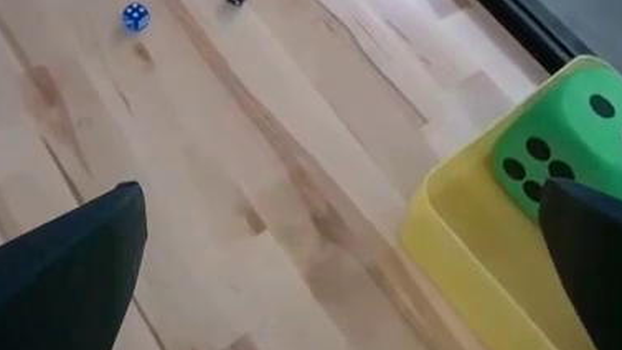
> Gripper needs to go left or right to reach the green die?
right
> distance from camera to the green die (cm)? Leave out the unit.
31.2
